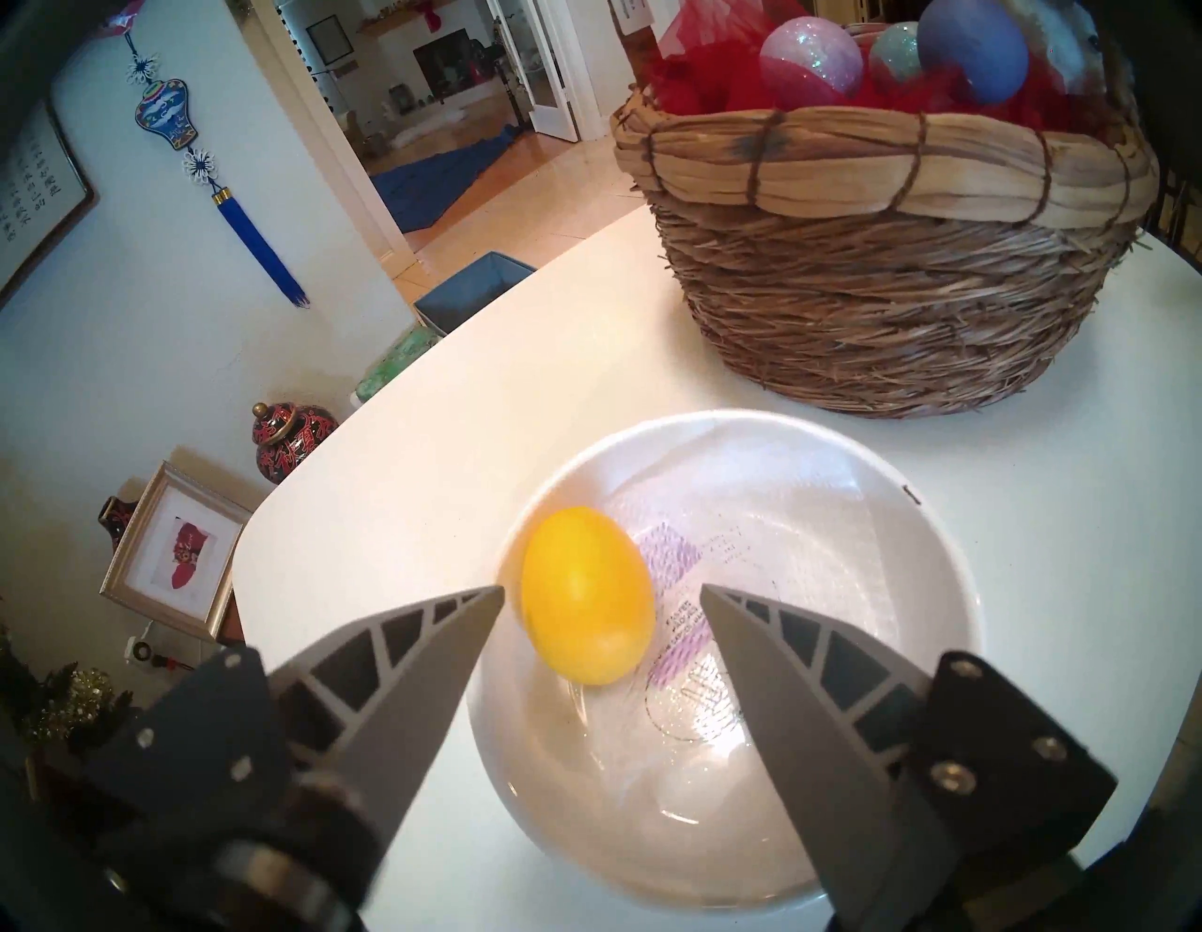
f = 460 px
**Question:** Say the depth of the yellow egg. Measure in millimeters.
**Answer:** roughly 128 mm

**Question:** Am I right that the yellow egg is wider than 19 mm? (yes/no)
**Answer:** yes

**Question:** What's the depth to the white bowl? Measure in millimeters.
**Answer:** roughly 117 mm

